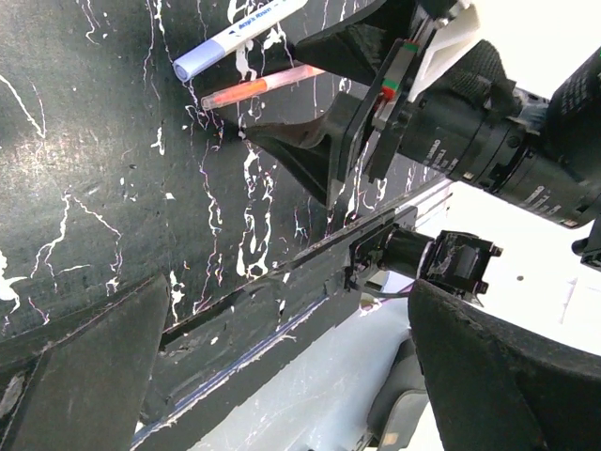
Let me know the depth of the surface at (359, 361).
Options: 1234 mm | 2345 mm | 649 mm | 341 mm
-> 649 mm
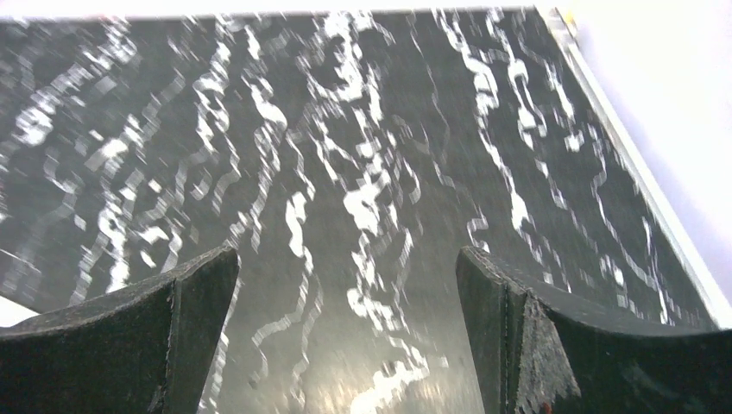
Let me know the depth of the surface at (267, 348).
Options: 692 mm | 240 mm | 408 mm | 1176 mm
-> 240 mm
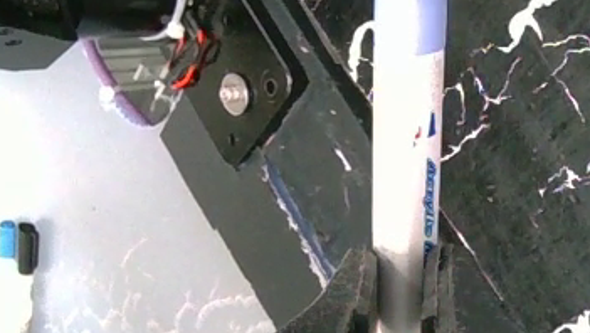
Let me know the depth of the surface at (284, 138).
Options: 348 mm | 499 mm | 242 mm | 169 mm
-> 348 mm
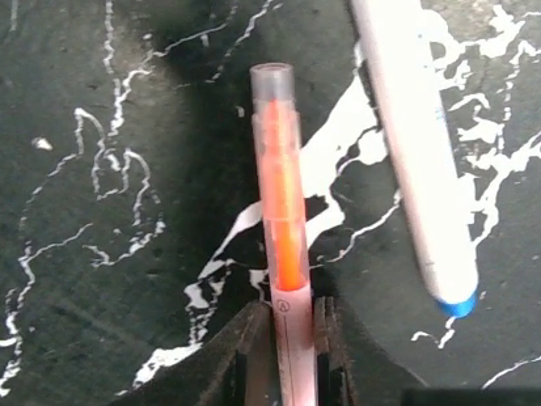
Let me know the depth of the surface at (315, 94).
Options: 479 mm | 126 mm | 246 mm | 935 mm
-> 126 mm
